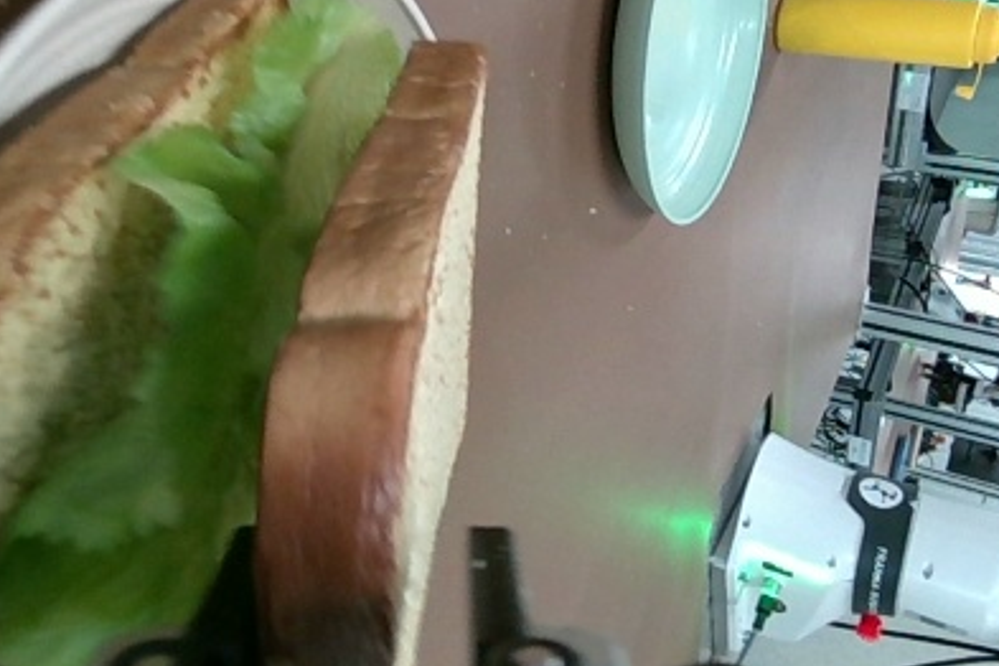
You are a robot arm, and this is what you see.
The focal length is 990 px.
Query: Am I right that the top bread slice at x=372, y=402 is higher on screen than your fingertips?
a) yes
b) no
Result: a) yes
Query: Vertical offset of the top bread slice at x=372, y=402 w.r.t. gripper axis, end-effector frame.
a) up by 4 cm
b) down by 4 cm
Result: a) up by 4 cm
